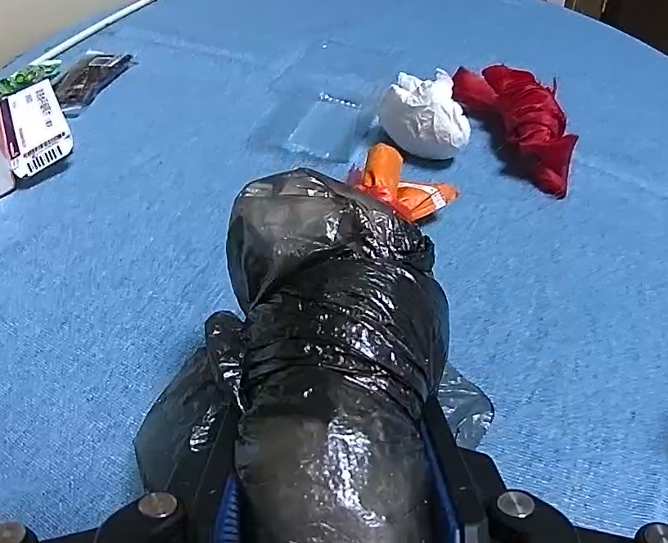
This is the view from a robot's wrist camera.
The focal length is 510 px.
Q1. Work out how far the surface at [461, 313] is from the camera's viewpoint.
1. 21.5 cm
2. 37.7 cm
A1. 1

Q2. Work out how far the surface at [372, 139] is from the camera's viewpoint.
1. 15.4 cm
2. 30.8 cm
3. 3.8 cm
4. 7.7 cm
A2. 2

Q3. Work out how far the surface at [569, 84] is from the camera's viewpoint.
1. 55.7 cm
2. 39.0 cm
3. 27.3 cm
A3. 2

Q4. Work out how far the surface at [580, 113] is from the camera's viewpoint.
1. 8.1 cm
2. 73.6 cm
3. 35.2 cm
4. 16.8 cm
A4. 3

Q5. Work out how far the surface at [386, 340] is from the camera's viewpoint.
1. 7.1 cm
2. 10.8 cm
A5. 2

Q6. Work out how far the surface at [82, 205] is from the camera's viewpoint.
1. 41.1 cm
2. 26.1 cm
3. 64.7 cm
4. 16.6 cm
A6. 2

